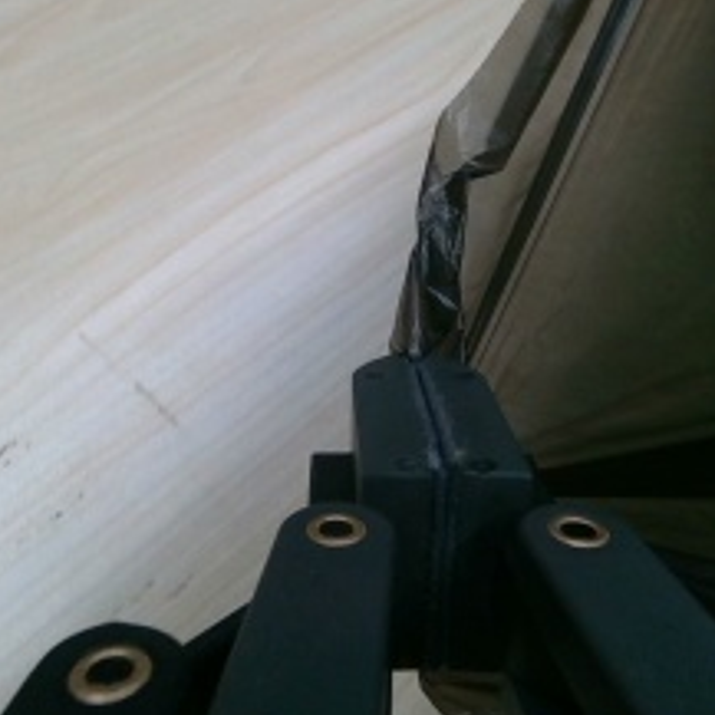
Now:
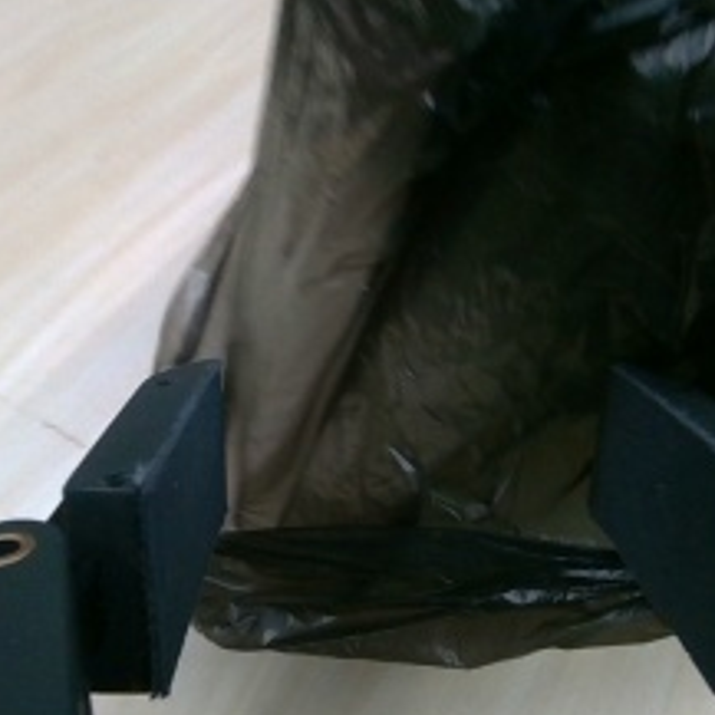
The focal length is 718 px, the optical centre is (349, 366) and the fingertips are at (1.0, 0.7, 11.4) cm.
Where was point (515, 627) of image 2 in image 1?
out of view
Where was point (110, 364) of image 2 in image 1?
[223, 327]
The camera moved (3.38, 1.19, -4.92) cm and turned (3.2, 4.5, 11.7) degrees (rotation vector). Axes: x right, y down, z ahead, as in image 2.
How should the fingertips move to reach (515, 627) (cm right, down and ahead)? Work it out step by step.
In image 1: out of view, so can't triangulate
Depth by eye ≈ 15.0 cm
Right of the camera = (x - centre x) × depth / focal length = (515 - 349) × 15.0 / 718 = 3.5 cm
Down from the camera = (y - centre y) × depth / focal length = (627 - 366) × 15.0 / 718 = 5.5 cm
From the fingertips = (right, down, depth) - fingertips = (3.5, 5.5, 15.0) - (1.0, 0.7, 11.4) = (2.5, 4.8, 3.6) cm
Between the fingers? no
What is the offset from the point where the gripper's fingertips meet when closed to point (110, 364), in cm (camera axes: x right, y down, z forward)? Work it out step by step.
In image 1: (223, 327)
Lens distortion: small
Corrected for the turn = (223, 327) rotated by (-3.2, -4.5, -11.7) degrees = (163, 399)
Shift in x = 163 - 110 = 53 px
Pixels from centre = 163 - 349 = -186 px
Depth = (focal length × move right - pixels from centre × move ahead) / shift = (718 × 3.38 - (-186) × (-4.92)) / 53 = (2426.84 - 915.12) / 53 = 1511.72 / 53 = 28.5 cm
Right of the camera = (x - centre x) × depth / focal length = (110 - 349) × 28.5 / 718 = -9.5 cm
Down from the camera = (y - centre y) × depth / focal length = (364 - 366) × 28.5 / 718 = -0.1 cm
From the fingertips = (right, down, depth) - fingertips = (-9.5, -0.1, 28.5) - (1.0, 0.7, 11.4) = (-10.5, -0.8, 17.1) cm
Between the fingers? no
